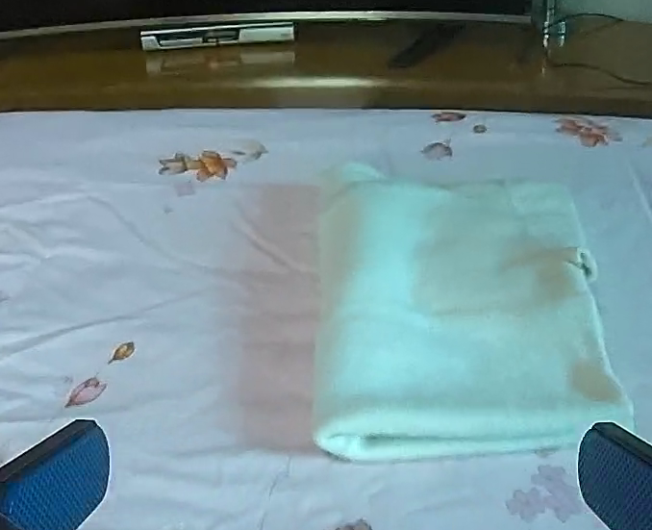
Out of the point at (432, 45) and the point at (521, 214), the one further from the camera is the point at (432, 45).
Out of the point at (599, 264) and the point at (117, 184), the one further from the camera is the point at (117, 184).
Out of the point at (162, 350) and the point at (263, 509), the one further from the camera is the point at (162, 350).
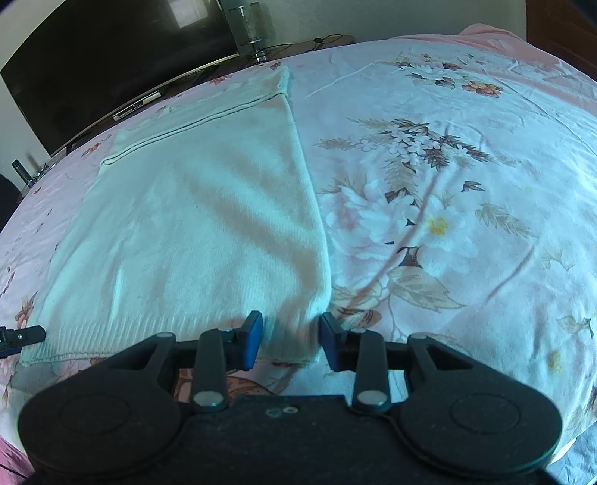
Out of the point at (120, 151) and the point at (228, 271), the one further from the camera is the point at (120, 151).
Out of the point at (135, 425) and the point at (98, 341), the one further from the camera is the point at (98, 341).
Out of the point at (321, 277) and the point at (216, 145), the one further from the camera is the point at (216, 145).
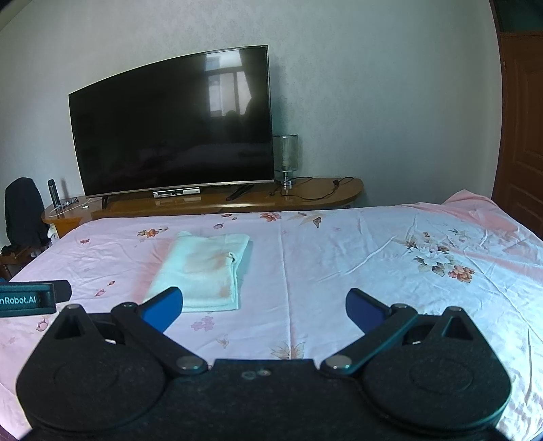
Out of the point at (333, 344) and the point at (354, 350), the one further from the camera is the point at (333, 344).
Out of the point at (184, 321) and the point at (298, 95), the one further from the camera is the point at (298, 95).
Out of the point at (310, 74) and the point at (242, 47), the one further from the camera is the point at (310, 74).
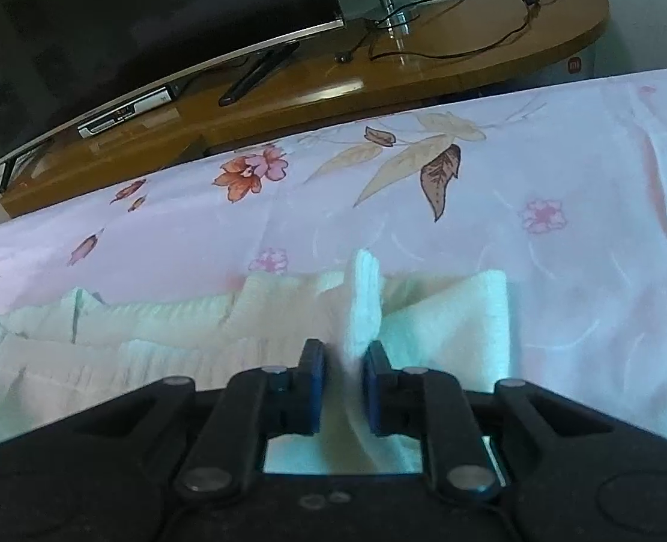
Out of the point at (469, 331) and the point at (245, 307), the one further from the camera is the point at (245, 307).
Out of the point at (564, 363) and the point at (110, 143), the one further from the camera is the point at (110, 143).
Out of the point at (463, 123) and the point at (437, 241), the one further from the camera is the point at (463, 123).
